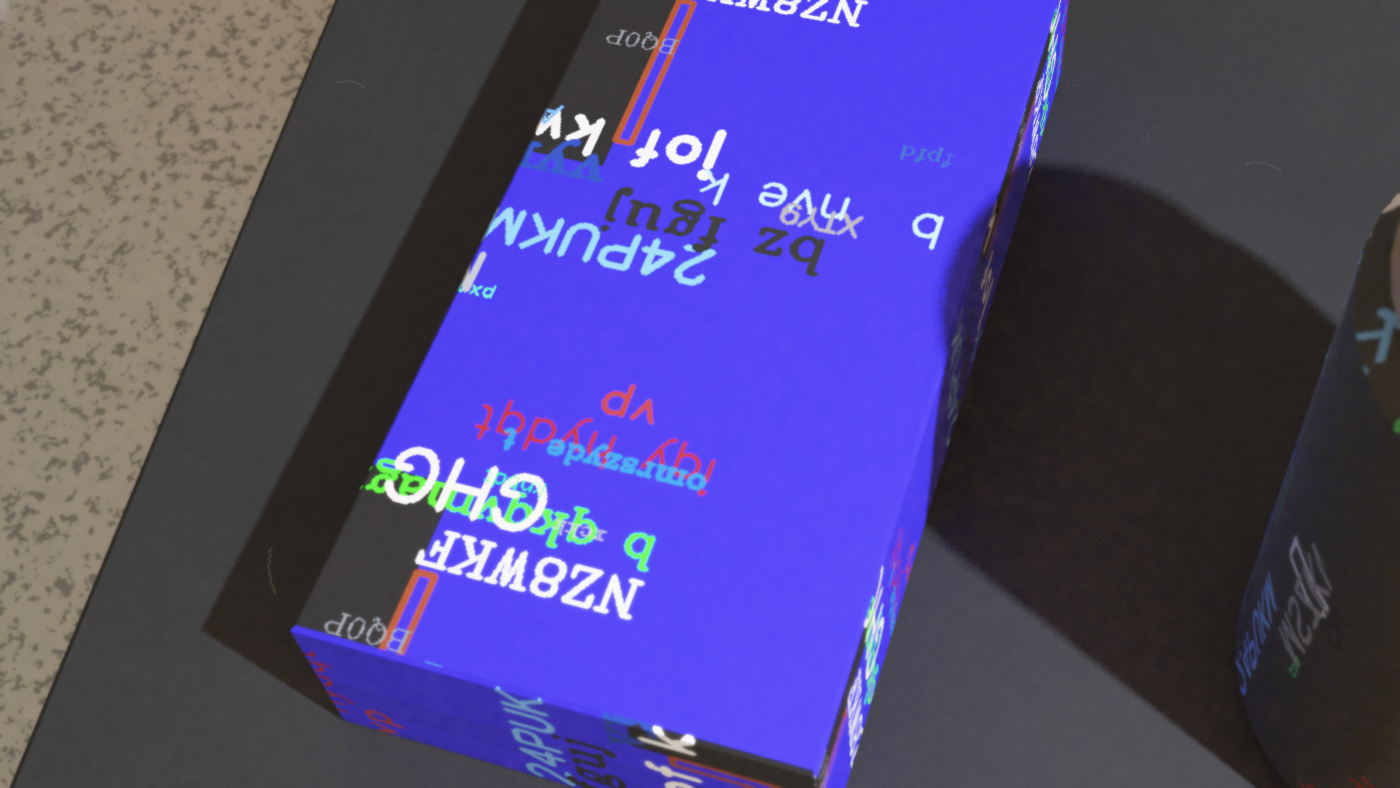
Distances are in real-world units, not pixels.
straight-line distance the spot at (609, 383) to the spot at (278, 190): 0.12 meters
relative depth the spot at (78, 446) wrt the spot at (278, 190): 0.88 meters
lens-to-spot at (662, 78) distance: 0.35 meters
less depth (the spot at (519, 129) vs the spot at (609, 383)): the spot at (609, 383)
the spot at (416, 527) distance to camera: 0.30 meters
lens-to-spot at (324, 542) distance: 0.35 meters
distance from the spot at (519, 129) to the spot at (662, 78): 0.06 meters
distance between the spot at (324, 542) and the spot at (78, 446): 1.00 meters
